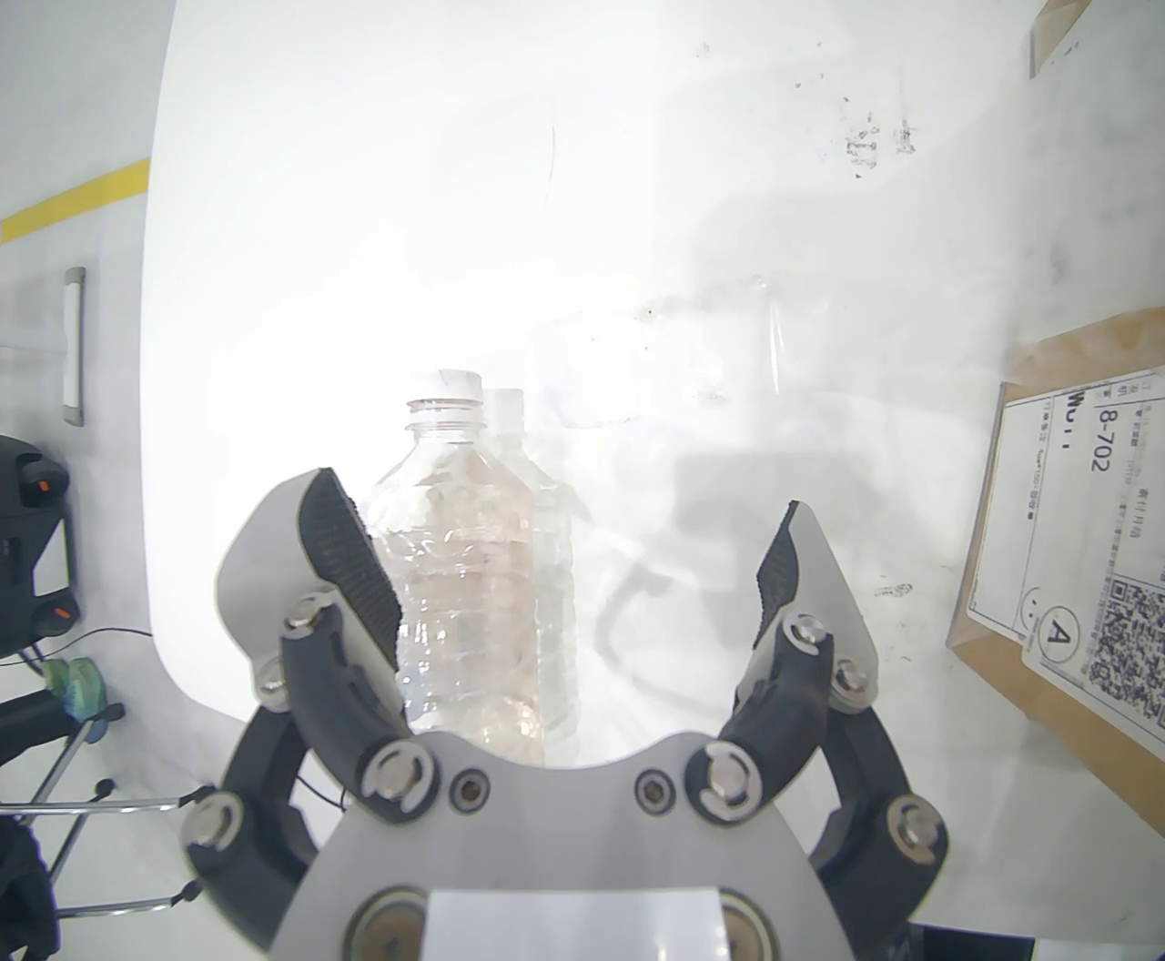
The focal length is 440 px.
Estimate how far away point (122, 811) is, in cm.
140.9
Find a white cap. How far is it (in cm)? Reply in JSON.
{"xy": [434, 385], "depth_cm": 16.2}
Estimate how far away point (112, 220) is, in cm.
114.6
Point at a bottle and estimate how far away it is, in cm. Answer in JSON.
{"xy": [552, 551], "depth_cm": 20.1}
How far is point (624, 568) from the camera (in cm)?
19.2
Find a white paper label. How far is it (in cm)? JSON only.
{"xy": [1041, 599], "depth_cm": 12.2}
